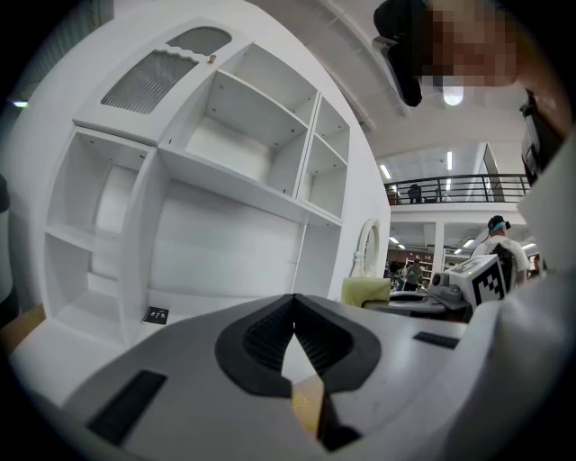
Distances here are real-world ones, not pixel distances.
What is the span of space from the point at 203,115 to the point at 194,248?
1.841ft

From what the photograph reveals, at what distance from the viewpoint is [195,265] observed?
18.67 inches

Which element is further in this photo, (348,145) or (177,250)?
(348,145)

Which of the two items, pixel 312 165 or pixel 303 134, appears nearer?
pixel 303 134

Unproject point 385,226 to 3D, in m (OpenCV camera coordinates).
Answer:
(1.477, -0.055, 1.852)

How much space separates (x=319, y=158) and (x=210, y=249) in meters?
0.665

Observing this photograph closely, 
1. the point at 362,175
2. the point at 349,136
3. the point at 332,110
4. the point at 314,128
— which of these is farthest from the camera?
the point at 362,175

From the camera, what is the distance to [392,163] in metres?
3.766

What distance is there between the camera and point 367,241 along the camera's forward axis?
1.413 meters

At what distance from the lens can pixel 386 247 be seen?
1918 millimetres

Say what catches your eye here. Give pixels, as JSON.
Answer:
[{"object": "tan cover", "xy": [306, 401]}]

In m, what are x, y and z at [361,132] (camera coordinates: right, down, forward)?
(0.862, -1.179, 1.329)

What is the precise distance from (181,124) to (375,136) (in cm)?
559.4

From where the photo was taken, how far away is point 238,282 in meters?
0.579

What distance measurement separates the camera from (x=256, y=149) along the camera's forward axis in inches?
23.18

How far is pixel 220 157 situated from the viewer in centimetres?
49.8

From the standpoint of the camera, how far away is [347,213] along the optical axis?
1.076 metres

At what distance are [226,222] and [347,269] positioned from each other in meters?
1.050
